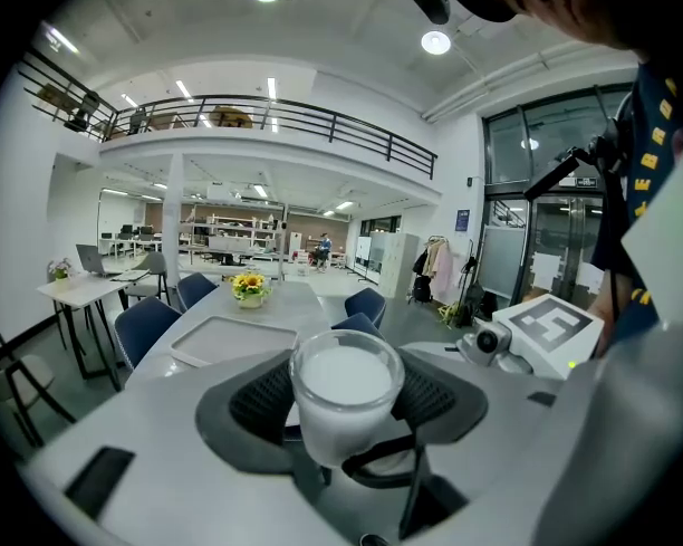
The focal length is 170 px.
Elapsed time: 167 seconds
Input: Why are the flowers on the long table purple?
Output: The flowers on the long table are actually yellow, not purple.
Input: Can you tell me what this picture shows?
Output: A gripper holds a clear cup with something white in it, in a bright open workspace with tables, blue chairs, a pot of yellow flowers and an upper balcony.
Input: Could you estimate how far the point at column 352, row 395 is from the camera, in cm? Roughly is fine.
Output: The point at column 352, row 395 lies at roughly 6 cm from the camera.
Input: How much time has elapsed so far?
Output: 167 seconds have elapsed so far.
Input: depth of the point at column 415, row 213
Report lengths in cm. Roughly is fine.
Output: In camera coordinates, the point at column 415, row 213 has a depth of 423 cm.
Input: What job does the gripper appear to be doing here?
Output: Holding a glass cup
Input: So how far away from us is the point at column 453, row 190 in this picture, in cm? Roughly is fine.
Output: Seen from the camera, the point at column 453, row 190 lies at a depth of 309 cm.
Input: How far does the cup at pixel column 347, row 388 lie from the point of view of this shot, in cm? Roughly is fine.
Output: Seen from the camera, the cup at pixel column 347, row 388 lies at a depth of 7 cm.
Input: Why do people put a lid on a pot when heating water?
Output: A lid keeps the heat and steam in, so the water boils sooner.
